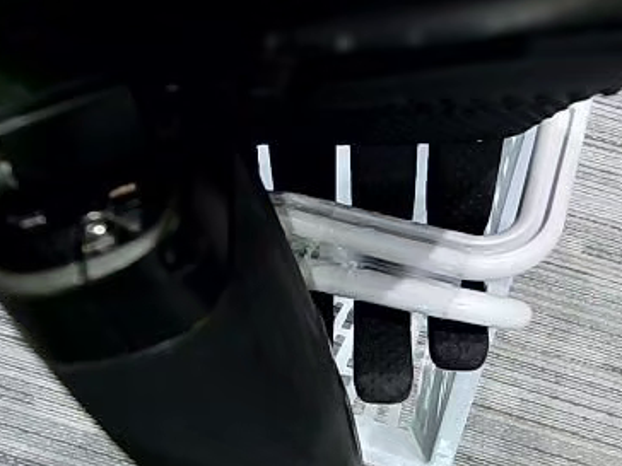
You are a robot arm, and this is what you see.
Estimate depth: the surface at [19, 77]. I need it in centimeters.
The distance from the camera to the surface at [19, 77] is 5.1 cm.
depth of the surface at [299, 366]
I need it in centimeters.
In camera coordinates, the surface at [299, 366] has a depth of 6.6 cm.
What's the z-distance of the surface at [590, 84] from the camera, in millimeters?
The depth of the surface at [590, 84] is 57 mm.
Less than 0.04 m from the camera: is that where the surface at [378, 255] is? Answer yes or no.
No
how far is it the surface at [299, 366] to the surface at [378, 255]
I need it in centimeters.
Straight-line distance, the surface at [299, 366] to the surface at [378, 255]: 4.1 cm.
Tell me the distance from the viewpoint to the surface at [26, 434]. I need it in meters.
The range from the camera to the surface at [26, 434] is 0.554 m.
